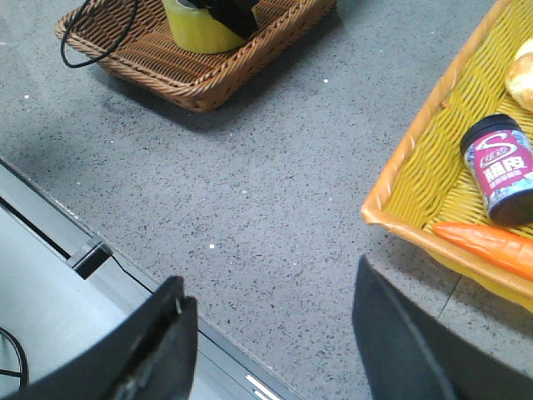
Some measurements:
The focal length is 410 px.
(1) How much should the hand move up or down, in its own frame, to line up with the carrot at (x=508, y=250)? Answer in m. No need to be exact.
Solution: down by 0.07
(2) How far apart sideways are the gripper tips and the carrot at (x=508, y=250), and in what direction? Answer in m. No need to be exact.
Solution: right by 0.16
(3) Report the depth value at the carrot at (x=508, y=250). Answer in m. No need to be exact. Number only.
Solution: 0.28
